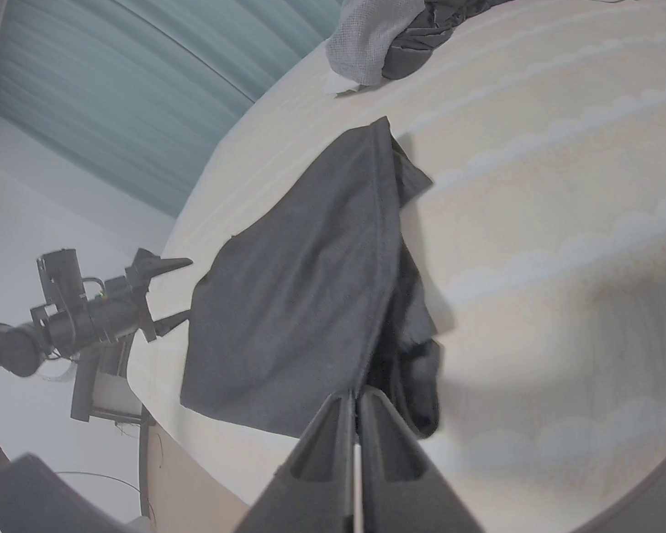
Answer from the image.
- Find out if the spot at pixel (328, 358) is farther than 32 centimetres from the camera
Reply YES or NO.
- NO
- Estimate the distance from the camera to the spot at pixel (394, 368).
- About 10.1 centimetres
- How far is the spot at pixel (171, 221) from where the picture was taken?
- About 224.2 centimetres
- The spot at pixel (484, 384) is how far from the camera?
- About 8.4 centimetres
- Can you tell how far the spot at pixel (456, 197) is from the camera?
- About 13.0 centimetres
- What's the distance to the spot at pixel (271, 461) from the camera position?
- About 14.1 centimetres
